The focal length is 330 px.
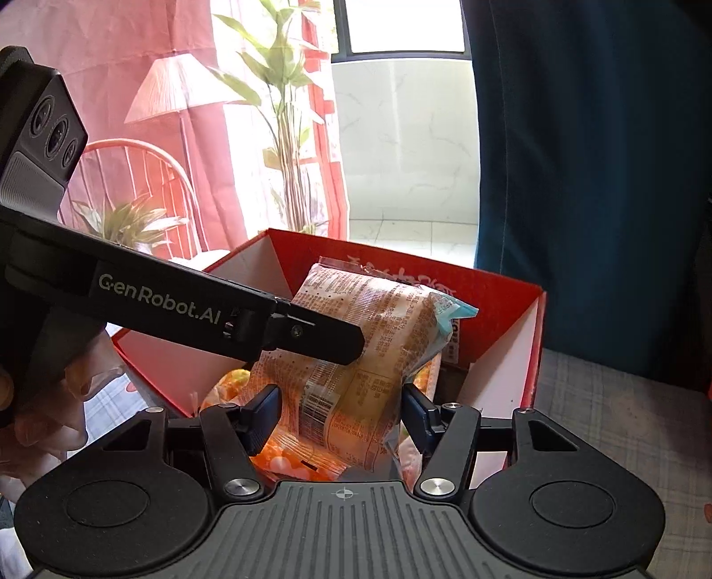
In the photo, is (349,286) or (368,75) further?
(368,75)

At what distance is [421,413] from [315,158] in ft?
2.914

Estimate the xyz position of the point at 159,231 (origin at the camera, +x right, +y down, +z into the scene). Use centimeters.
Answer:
(-35.7, -15.8, 57.3)

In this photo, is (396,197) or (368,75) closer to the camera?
(368,75)

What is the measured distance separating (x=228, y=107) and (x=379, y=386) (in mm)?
707

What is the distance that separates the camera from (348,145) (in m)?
1.825

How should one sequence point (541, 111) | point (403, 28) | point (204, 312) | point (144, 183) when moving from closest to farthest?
point (204, 312), point (541, 111), point (144, 183), point (403, 28)

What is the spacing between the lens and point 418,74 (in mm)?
1442

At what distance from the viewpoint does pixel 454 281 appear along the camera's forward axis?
0.924 ft

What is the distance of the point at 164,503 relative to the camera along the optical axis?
48 mm

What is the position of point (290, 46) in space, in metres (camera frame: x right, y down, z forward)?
(-0.126, -0.667, 0.637)

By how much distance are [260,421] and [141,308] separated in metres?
0.053

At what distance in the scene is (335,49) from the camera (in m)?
1.532

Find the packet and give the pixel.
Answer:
(371,382)

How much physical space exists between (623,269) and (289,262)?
384 millimetres

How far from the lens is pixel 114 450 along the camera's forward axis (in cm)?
6.4

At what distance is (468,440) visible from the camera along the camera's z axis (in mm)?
74

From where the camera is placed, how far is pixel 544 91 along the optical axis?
0.225m
